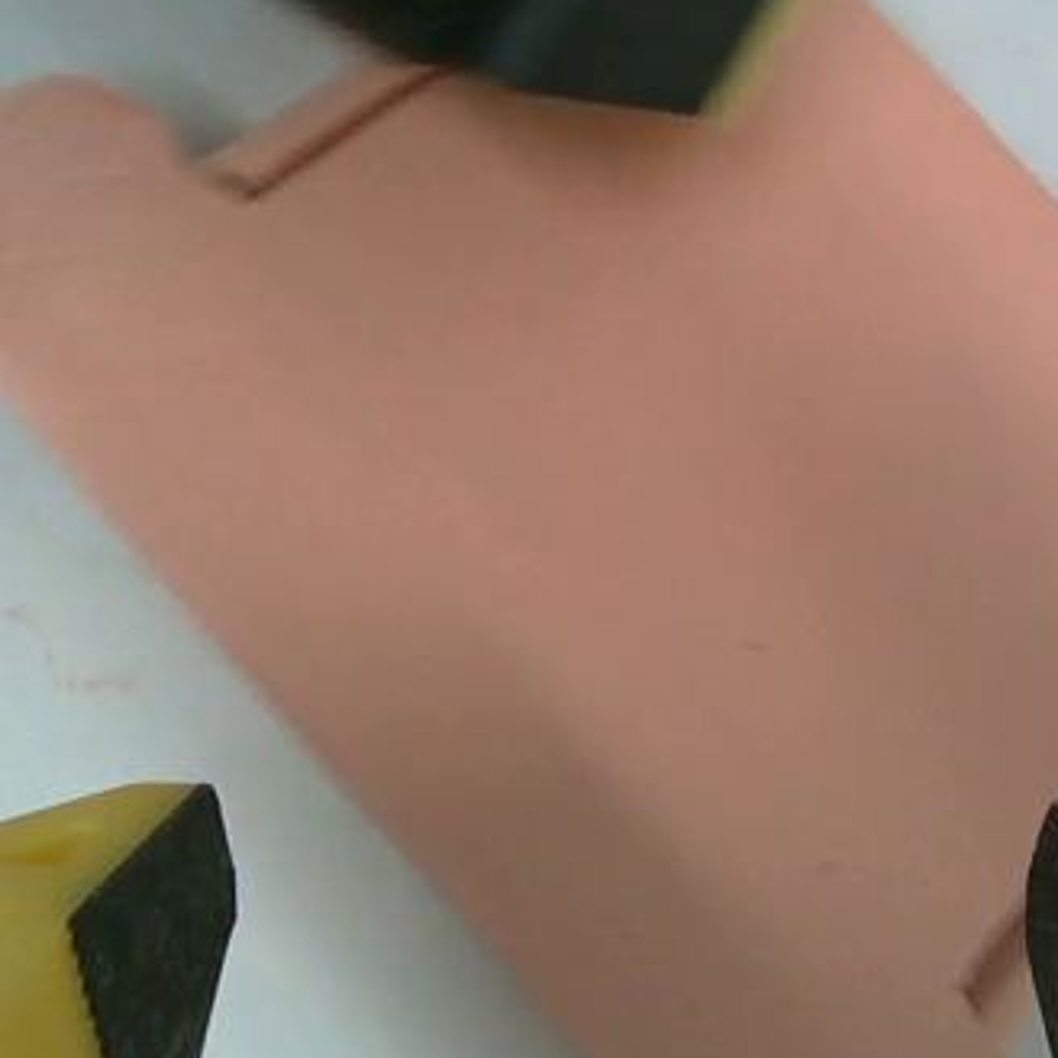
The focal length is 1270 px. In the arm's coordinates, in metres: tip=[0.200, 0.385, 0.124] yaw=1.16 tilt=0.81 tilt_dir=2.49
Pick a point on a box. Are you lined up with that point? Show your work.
Box: pixel (685, 559)
Going straight down, the gripper lands at: (513, 832)
Gap right in the picture ≈ 0.021 m
Gap up in the picture ≈ 0.033 m
Picture right, in the arm's axes = (cos(yaw), sin(yaw)) = (cos(1.16), sin(1.16)) = (0.399, 0.917)
Picture up, in the arm's axes = (-sin(yaw), cos(yaw)) = (-0.917, 0.399)
Move = gap right × picture right + gap up × picture up = 0.021 × (0.399, 0.917) + 0.033 × (-0.917, 0.399) = (-0.022, 0.032) m
Goal = tip + move = (0.200, 0.385) + (-0.022, 0.032) = (0.178, 0.417) m
Distance to move = √((-0.022)² + 0.032²) = 0.039 m
Lined up (within 0.02 m)? 0.039 ≥ 0.02, so no
